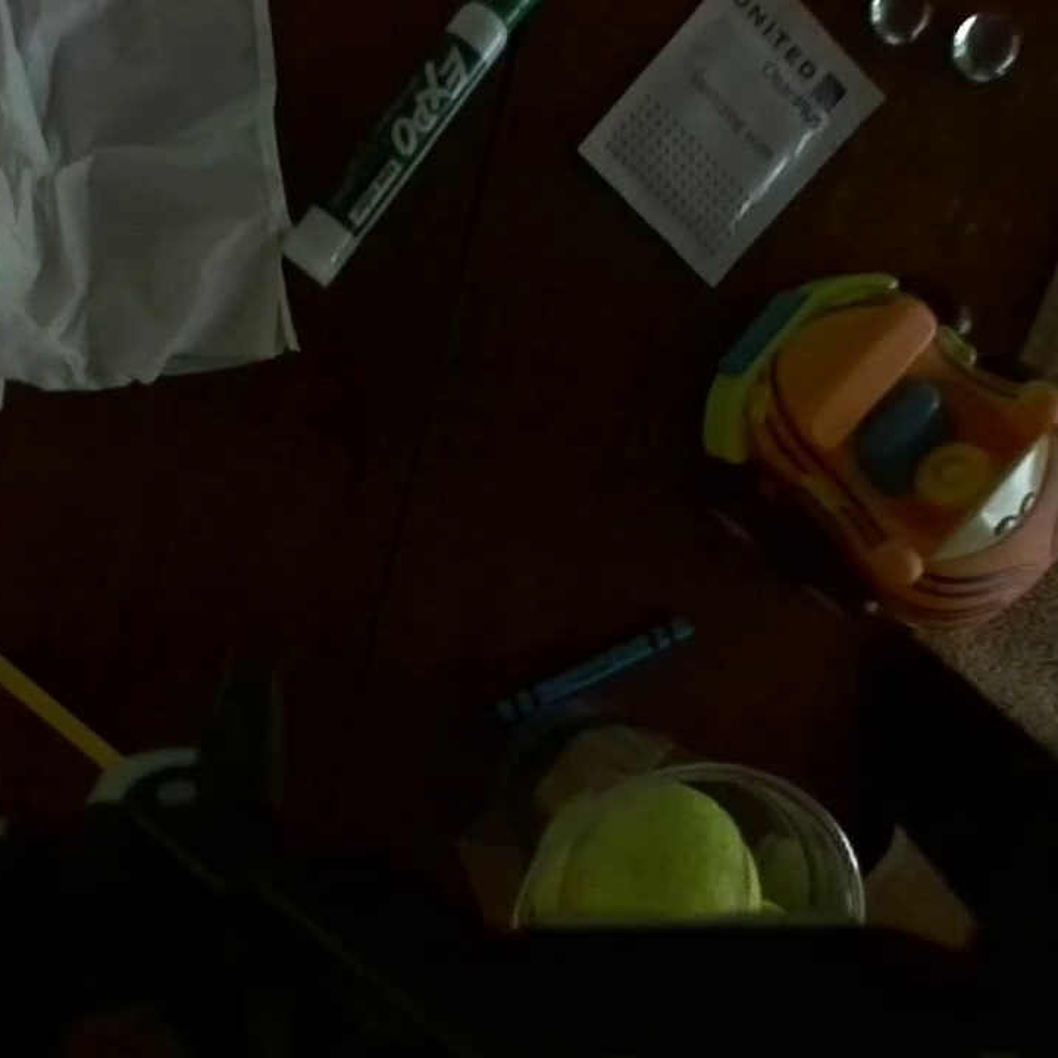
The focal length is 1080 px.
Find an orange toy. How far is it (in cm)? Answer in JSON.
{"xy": [925, 453], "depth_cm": 31.7}
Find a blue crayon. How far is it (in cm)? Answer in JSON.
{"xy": [617, 659], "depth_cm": 37.6}
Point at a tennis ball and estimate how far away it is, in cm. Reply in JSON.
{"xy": [656, 869], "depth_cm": 30.2}
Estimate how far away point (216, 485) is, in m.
0.358
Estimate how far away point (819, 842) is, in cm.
29.7
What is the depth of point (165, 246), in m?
0.330
